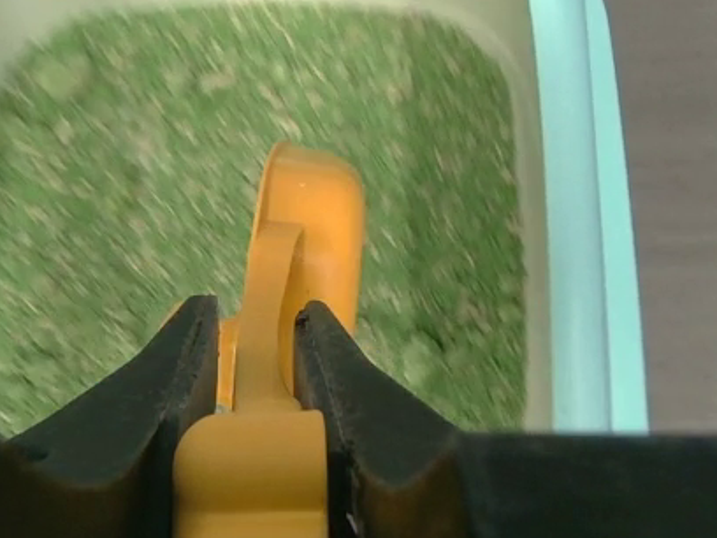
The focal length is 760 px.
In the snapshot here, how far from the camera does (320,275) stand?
0.200 meters

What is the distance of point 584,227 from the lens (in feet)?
0.772

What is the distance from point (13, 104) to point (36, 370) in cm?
14.5

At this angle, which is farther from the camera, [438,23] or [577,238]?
[438,23]

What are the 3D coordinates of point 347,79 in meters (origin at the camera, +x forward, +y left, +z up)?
(0.395, 0.007, 0.099)

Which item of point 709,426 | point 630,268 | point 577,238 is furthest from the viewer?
point 709,426

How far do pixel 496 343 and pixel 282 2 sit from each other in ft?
0.680

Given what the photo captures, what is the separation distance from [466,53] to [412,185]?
0.074 m

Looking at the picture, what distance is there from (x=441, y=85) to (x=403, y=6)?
4.7 cm

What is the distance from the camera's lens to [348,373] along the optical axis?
104mm

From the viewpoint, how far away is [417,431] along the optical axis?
85 millimetres

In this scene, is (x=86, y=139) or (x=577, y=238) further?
(x=86, y=139)

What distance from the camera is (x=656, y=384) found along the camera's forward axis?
377 millimetres

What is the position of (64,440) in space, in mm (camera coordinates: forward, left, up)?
(77, 31, -18)

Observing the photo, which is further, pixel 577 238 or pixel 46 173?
pixel 46 173

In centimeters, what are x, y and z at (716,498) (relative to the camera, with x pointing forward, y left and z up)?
(3.5, -1.5, -1.0)

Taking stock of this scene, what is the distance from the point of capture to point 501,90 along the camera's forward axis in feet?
1.278

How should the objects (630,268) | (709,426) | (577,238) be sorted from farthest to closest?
(709,426) > (630,268) > (577,238)

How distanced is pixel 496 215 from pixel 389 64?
0.313 ft

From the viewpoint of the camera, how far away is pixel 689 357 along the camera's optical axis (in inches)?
14.83

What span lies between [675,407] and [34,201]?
0.333m

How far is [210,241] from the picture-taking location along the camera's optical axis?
38.6 centimetres

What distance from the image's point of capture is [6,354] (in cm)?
37.4
